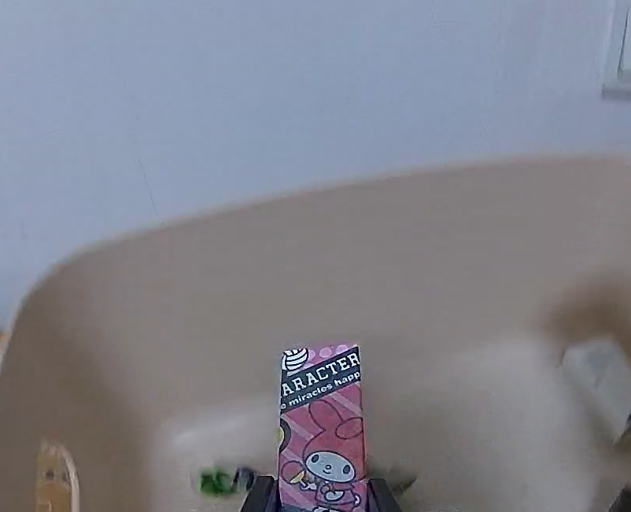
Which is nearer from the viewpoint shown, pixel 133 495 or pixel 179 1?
pixel 133 495

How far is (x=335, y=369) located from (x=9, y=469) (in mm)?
105

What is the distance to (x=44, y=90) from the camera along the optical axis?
303 millimetres

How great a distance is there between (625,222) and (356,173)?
7.14 inches

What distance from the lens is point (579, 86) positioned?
1.282 feet

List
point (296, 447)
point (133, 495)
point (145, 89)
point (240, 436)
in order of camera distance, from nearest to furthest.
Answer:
point (296, 447) < point (133, 495) < point (240, 436) < point (145, 89)

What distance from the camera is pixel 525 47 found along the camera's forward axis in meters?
0.364

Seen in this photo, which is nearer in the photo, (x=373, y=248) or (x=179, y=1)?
(x=373, y=248)

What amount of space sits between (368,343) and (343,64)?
0.171 m

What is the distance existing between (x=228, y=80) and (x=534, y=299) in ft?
0.697

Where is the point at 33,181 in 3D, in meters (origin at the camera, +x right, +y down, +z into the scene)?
(-0.173, -0.051, 0.332)

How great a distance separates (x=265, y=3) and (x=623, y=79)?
27.4 centimetres

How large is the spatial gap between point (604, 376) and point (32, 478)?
0.885 ft

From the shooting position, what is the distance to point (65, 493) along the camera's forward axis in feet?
0.609

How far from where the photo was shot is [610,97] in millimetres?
403

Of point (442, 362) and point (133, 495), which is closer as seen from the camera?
point (133, 495)

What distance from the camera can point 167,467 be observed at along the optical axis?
10.65 inches

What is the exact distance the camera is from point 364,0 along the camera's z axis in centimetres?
32.3

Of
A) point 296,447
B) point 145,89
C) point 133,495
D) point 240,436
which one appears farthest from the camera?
point 145,89

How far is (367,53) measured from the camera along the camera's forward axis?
344 mm

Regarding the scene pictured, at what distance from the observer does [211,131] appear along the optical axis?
34.8 cm

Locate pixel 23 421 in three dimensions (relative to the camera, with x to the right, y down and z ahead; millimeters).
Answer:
(-98, 52, 172)

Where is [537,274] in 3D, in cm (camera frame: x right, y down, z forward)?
(11.4, 0.7, 28.7)
